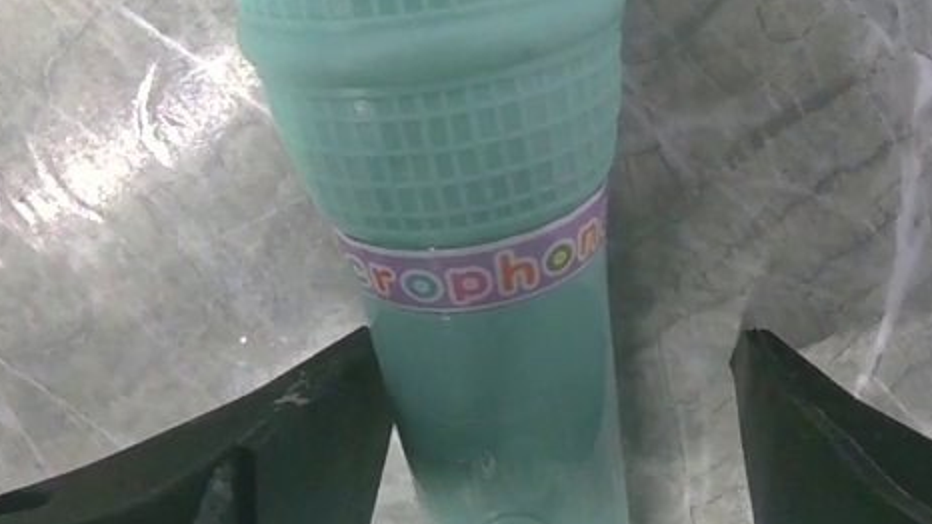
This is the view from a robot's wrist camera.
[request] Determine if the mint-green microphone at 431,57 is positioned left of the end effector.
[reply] Yep
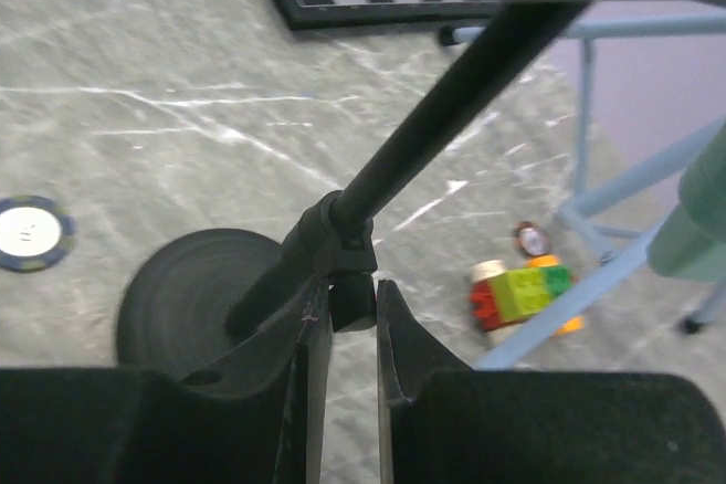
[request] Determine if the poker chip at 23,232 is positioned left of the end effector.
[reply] Yep
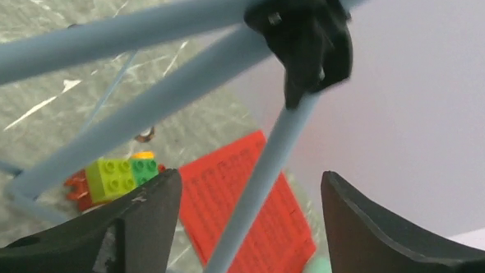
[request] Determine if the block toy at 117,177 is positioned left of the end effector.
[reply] Yep
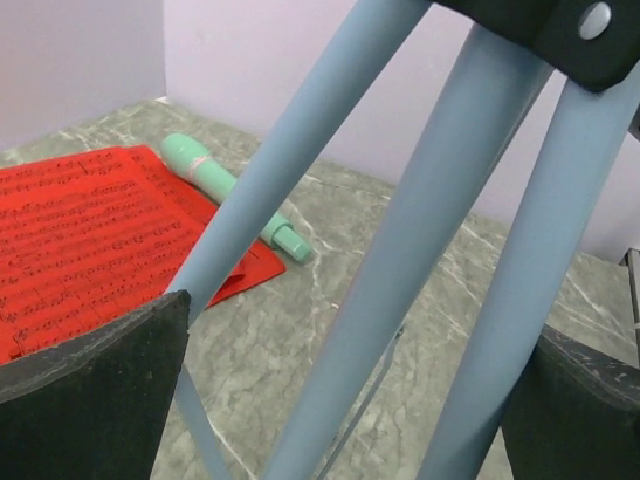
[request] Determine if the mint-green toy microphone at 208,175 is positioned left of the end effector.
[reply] Yep
